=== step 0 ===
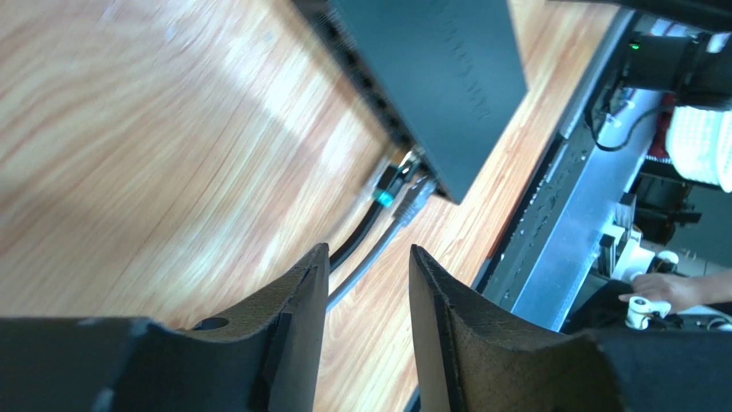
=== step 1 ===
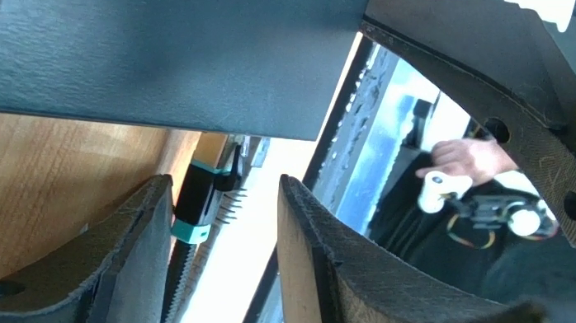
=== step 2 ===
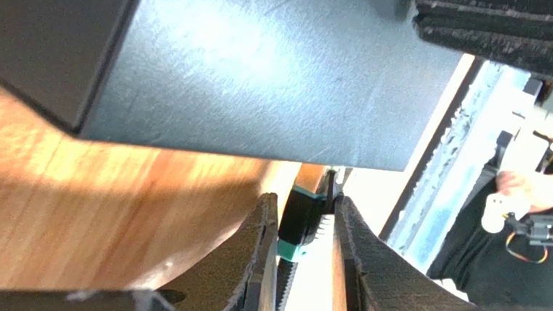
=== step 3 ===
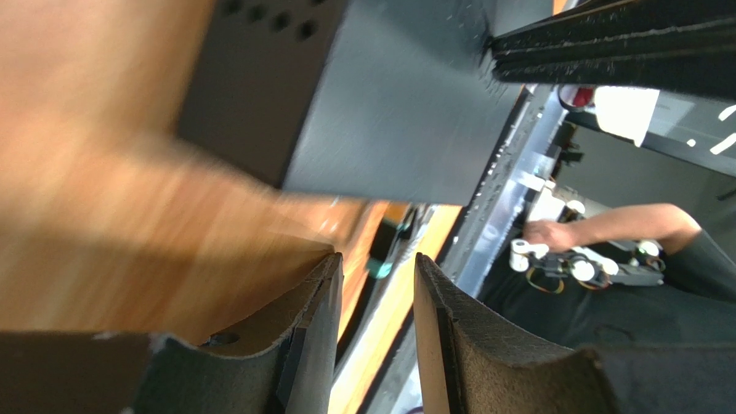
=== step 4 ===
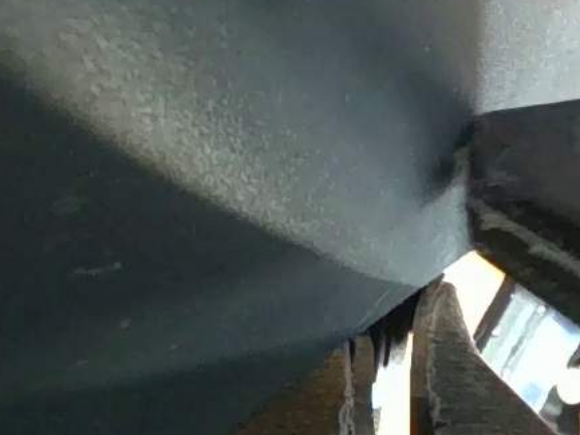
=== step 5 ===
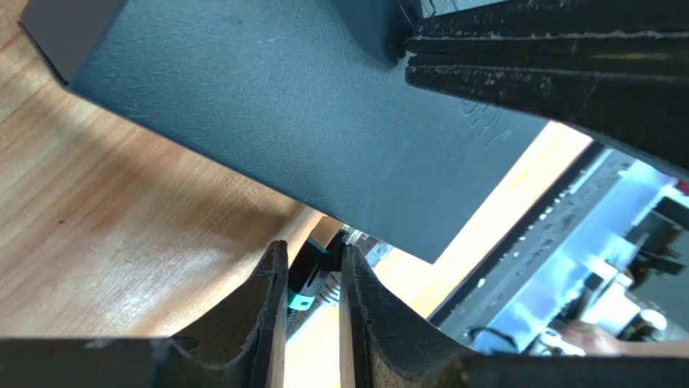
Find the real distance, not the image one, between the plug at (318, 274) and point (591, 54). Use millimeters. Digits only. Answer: 104
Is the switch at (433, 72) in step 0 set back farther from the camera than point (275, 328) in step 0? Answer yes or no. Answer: Yes
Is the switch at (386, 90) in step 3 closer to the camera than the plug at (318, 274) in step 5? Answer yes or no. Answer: Yes
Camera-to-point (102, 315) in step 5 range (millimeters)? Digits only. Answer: 119
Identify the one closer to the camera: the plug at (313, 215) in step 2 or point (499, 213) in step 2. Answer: plug at (313, 215) in step 2
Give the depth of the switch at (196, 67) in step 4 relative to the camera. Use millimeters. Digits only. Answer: 60
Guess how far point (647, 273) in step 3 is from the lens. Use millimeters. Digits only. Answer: 801
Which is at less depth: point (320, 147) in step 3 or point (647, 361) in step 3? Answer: point (647, 361) in step 3
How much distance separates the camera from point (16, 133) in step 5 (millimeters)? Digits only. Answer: 79
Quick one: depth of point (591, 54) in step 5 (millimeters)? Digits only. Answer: 66
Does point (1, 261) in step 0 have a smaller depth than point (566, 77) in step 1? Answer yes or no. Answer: Yes
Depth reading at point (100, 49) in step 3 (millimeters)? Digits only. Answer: 55
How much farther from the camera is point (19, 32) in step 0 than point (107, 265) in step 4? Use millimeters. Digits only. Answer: 31
